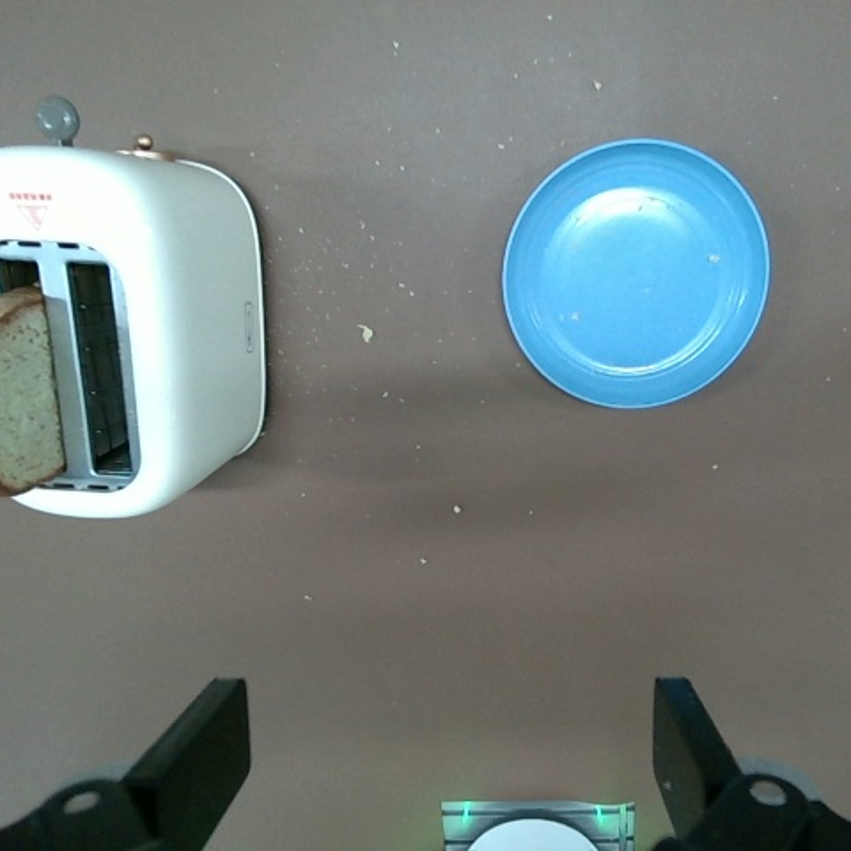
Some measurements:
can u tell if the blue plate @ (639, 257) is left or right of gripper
Right
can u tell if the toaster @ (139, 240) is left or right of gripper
Left
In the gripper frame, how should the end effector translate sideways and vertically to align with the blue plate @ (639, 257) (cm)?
Right: 11.8 cm and up: 16.4 cm
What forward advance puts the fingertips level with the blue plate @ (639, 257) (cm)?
37.6 cm
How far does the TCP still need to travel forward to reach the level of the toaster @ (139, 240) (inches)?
9.2 in
